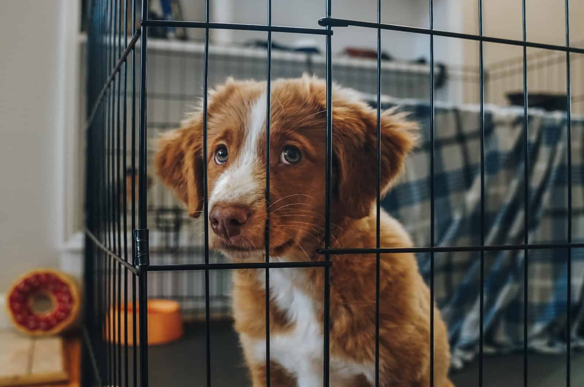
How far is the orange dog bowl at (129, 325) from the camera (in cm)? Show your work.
Opposite edges: (105, 323), (182, 321)
Physical size ≈ 29.0 cm
Size in the image = √((182 - 105)² + (323 - 321)²) = 77 px
Focal length ≈ 520 px
Distance from the camera = focal length · physical size / size in the image = 520 · 29.0 / 77 = 195.8 cm
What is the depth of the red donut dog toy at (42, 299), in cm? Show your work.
Opposite edges: (5, 302), (80, 302)
Physical size ≈ 29.9 cm
Size in the image = 80 - 5 = 75 px
Distance from the camera = focal length · physical size / size in the image = 520 · 29.9 / 75 = 207.3 cm
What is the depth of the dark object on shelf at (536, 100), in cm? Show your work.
Opposite edges: (506, 97), (567, 101)
Physical size ≈ 32.2 cm
Size in the image = √((567 - 506)² + (101 - 97)²) = 61 px
Distance from the camera = focal length · physical size / size in the image = 520 · 32.2 / 61 = 274.5 cm
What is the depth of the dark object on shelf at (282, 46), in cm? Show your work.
Opposite edges: (245, 42), (321, 50)
Physical size ≈ 36.8 cm
Size in the image = √((321 - 245)² + (50 - 42)²) = 76 px
Distance from the camera = focal length · physical size / size in the image = 520 · 36.8 / 76 = 251.8 cm
